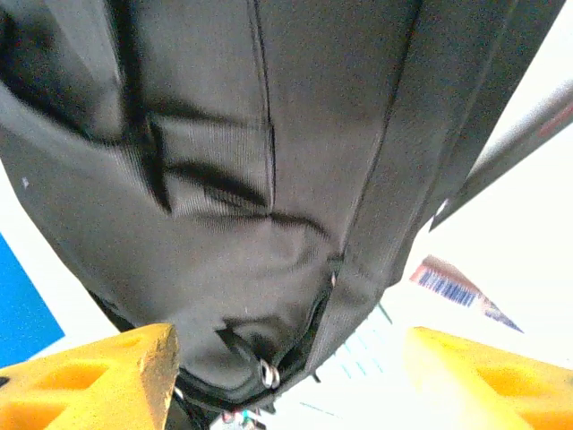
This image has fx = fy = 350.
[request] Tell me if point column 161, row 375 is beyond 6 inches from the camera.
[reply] No
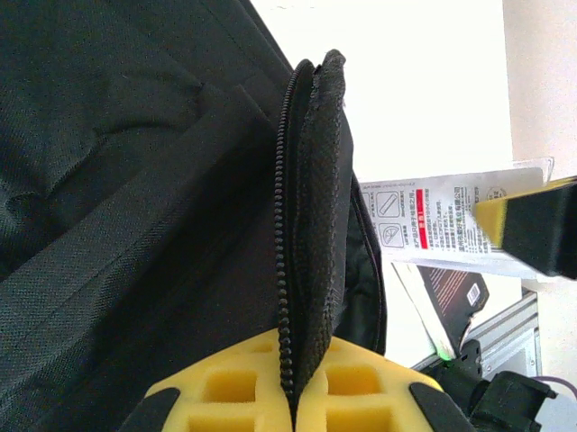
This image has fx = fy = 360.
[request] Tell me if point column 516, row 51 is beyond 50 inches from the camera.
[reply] No
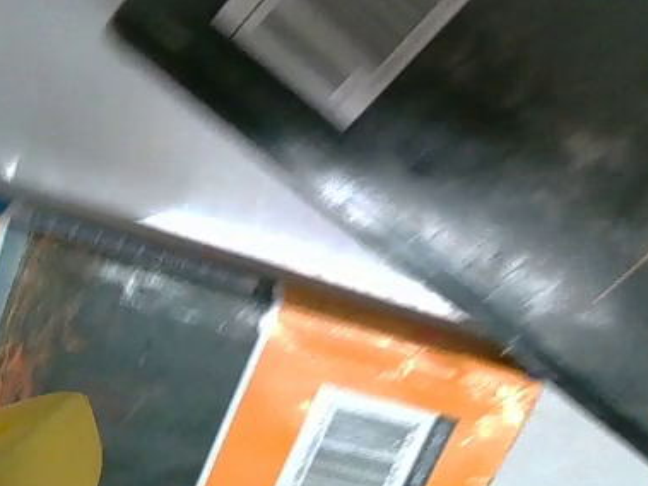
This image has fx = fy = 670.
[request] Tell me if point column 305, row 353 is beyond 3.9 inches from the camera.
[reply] Yes
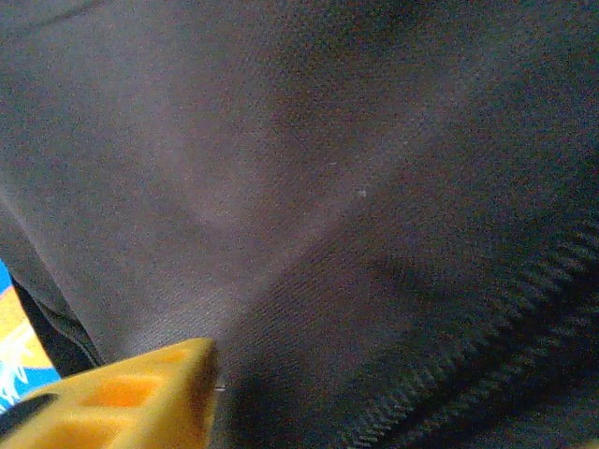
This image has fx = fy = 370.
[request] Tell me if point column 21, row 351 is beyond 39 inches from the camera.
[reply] No
